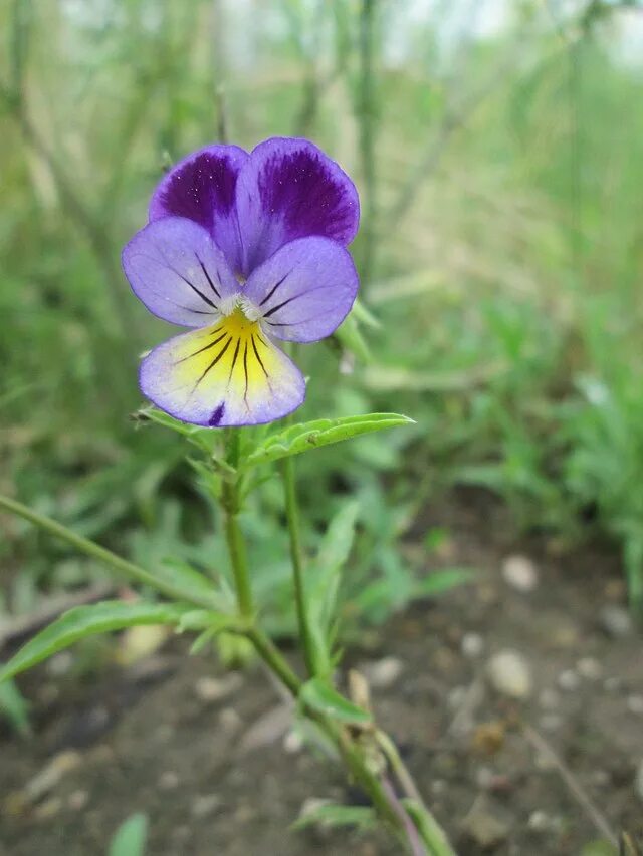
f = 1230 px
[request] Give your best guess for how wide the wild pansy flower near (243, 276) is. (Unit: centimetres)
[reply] 2.0 centimetres
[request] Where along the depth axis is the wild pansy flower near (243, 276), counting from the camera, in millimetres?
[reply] 109 millimetres
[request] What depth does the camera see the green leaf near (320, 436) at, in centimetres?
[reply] 10.2 centimetres
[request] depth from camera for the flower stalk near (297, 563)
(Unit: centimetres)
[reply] 11.7 centimetres
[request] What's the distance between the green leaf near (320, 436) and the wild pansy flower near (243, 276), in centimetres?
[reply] 1.7 centimetres
